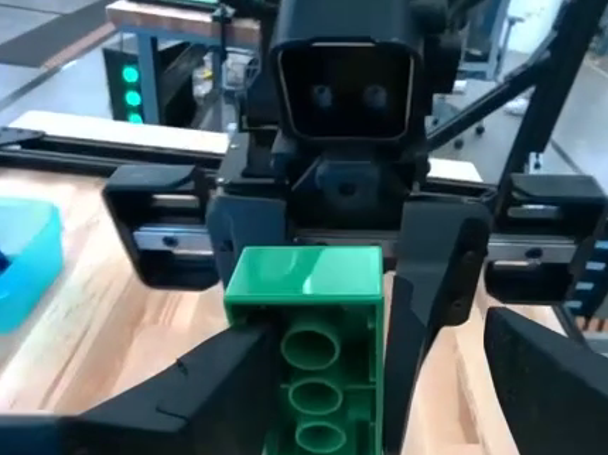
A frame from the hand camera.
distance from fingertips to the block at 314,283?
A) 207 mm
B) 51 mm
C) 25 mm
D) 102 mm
C)

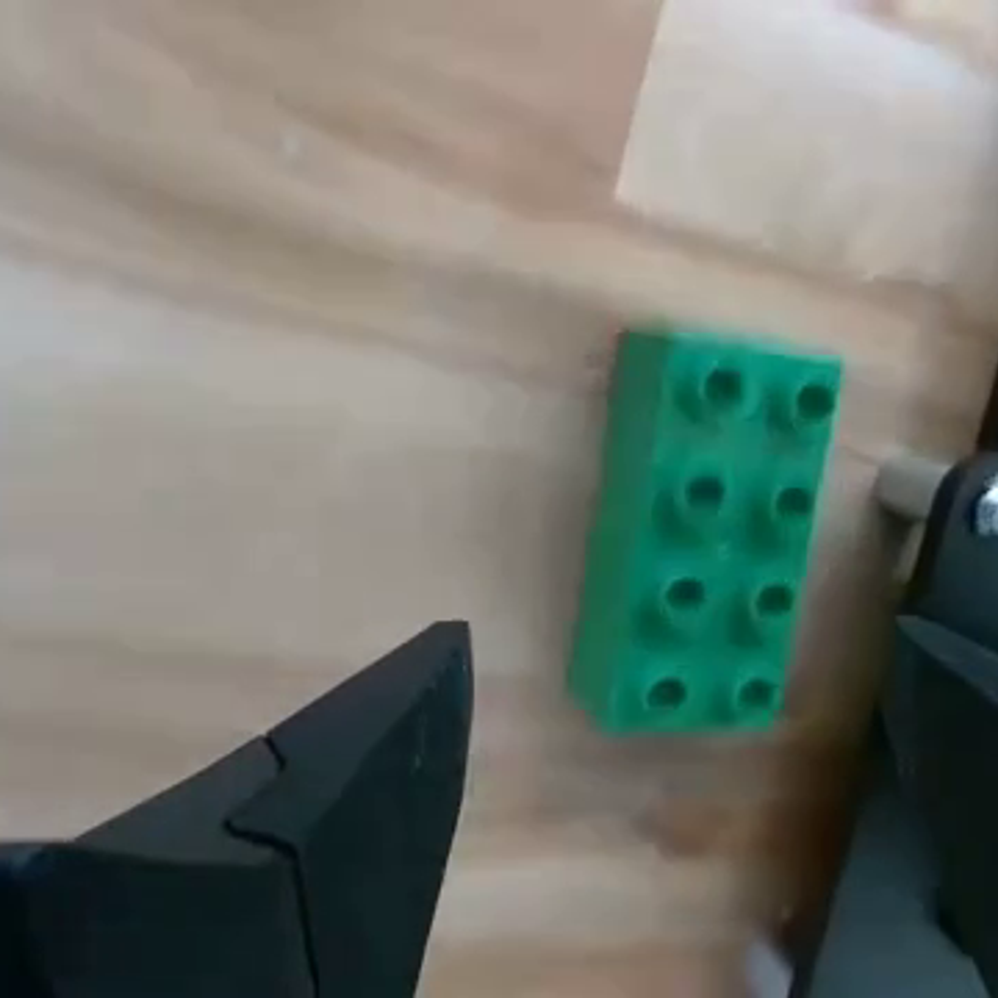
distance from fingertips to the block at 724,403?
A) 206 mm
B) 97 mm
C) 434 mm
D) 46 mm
D)

